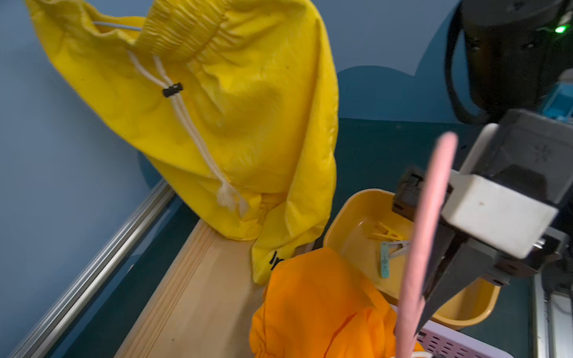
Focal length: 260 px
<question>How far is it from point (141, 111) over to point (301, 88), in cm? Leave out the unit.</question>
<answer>24.9</answer>
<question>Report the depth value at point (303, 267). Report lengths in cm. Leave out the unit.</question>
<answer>32.3</answer>
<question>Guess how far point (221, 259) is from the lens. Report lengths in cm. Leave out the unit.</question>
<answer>51.3</answer>
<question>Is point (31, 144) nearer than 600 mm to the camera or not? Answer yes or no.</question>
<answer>Yes.</answer>
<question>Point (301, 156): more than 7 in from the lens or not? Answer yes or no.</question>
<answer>Yes.</answer>
